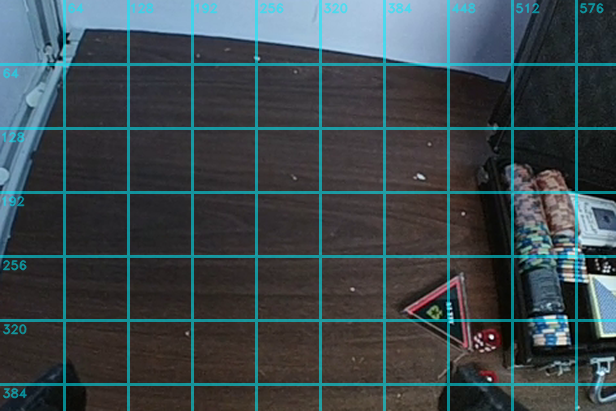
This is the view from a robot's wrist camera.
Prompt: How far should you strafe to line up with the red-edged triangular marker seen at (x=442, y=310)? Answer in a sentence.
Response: The lateral move that lines the hand up with the red-edged triangular marker seen at (x=442, y=310) is 14.7 centimeters right.

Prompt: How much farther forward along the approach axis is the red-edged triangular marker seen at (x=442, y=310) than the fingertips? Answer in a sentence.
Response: The forward distance from the fingertips along the gripper's pointing direction to the red-edged triangular marker seen at (x=442, y=310) is 18.4 centimeters.

